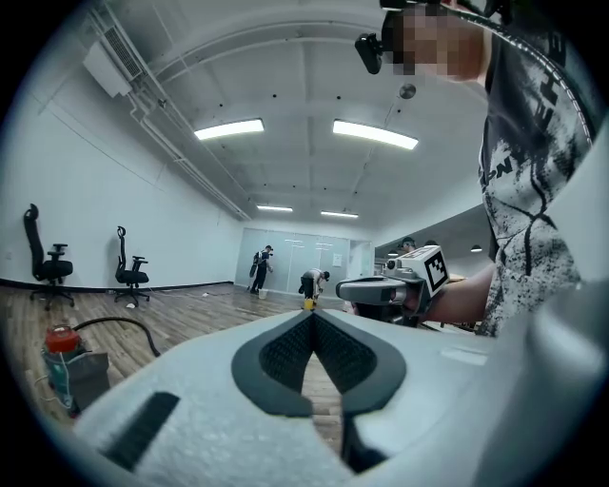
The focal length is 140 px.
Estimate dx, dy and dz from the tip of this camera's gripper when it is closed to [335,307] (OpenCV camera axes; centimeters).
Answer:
(76.5, 182.4, 370.2)

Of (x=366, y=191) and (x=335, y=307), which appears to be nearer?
(x=335, y=307)

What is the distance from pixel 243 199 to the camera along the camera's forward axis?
528.7 centimetres

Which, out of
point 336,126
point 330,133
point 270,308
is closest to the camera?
point 336,126

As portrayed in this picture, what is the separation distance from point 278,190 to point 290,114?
290.1 cm

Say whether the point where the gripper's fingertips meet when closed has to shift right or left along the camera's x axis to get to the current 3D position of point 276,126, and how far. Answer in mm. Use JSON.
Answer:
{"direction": "left", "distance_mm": 679}

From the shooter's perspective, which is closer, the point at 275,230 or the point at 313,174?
the point at 313,174

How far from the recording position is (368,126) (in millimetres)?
1481

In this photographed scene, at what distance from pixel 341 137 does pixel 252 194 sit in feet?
12.328

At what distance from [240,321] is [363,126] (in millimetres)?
3474

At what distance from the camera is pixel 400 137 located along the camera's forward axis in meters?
1.499

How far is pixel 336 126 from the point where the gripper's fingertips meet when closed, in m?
2.151

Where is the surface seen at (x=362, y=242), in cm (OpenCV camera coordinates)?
(219.9, 3.6, 565.6)

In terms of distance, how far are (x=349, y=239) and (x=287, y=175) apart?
3319 mm

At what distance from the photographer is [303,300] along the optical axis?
454.1cm

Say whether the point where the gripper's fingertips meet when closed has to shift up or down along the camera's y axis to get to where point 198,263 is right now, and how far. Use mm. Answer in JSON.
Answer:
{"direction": "down", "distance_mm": 623}

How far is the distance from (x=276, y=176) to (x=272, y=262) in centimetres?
319.4

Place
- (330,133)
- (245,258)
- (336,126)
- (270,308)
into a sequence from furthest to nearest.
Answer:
1. (245,258)
2. (270,308)
3. (330,133)
4. (336,126)

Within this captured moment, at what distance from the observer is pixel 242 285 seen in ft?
17.585

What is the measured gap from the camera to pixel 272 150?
3.297 m

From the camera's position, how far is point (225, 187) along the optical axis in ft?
13.354

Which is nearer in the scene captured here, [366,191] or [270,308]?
[270,308]

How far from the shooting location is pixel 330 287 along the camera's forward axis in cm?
526.9

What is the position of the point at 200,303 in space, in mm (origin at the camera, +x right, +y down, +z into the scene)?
(-2216, 1295, 2429)

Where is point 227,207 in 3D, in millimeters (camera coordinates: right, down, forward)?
(-2968, -1241, 4883)

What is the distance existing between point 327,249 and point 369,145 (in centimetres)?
381.2

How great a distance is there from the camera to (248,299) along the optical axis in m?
3.664
